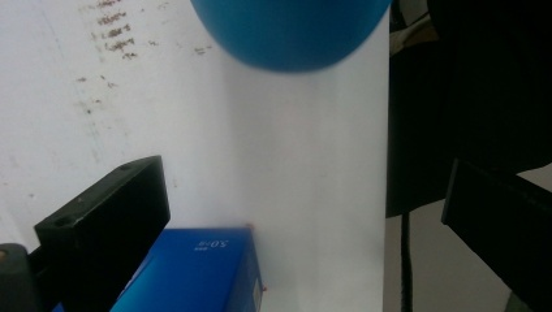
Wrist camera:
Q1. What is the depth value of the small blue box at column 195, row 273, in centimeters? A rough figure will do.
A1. It's roughly 26 centimeters from the lens.

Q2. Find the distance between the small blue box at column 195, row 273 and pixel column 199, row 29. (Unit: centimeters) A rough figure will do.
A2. Close to 22 centimeters.

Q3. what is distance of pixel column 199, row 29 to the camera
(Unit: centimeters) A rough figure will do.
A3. Roughly 25 centimeters from the viewpoint.

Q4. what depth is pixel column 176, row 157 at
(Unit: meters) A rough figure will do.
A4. Depth: 0.30 meters.

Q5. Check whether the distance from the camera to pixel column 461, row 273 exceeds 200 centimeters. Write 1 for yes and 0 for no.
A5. 0

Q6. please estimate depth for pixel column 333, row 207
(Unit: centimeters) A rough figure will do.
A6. 30 centimeters.

